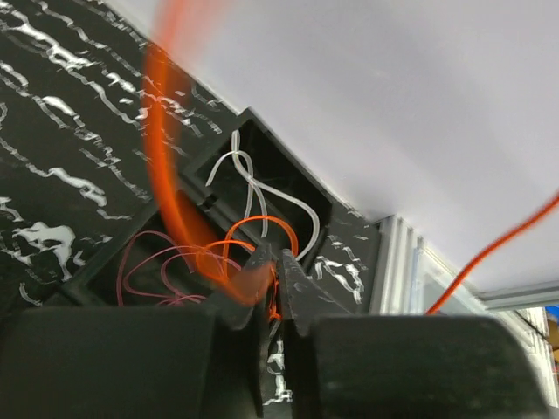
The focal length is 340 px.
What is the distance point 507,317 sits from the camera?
2.263 feet

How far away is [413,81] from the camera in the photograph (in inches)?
16.34

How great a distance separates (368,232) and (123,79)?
0.40m

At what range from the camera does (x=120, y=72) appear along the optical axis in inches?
14.53

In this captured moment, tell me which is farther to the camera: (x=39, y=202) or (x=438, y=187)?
(x=438, y=187)

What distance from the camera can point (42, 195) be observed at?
284 mm

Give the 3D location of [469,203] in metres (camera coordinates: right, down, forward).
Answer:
(0.299, -0.014, 0.535)

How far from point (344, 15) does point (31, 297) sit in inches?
16.08

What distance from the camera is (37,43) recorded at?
12.81 inches

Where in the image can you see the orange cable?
(168, 188)

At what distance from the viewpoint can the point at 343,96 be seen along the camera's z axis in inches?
17.97

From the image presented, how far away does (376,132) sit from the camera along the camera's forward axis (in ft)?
1.59

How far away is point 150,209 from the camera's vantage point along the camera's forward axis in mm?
254

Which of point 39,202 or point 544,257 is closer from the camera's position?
point 39,202

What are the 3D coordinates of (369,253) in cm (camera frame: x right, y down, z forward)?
(14.2, 6.5, 54.3)

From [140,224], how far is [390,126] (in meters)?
0.36

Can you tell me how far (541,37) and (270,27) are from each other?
291mm

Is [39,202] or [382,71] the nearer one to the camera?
[39,202]
